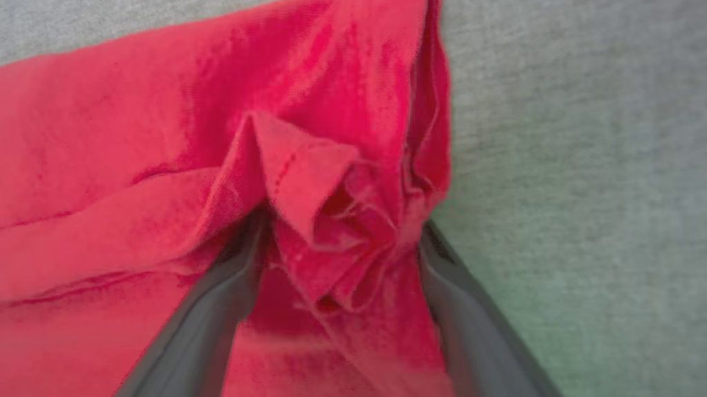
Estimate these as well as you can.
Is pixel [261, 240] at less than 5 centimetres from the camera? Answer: No.
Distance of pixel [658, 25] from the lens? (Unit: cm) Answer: 7.8 centimetres.
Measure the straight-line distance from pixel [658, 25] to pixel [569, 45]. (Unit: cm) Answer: 1.9 centimetres.
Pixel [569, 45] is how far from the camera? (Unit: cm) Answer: 8.1 centimetres.
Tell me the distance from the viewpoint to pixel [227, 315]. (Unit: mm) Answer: 73 millimetres.
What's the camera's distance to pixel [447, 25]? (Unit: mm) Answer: 86 millimetres.
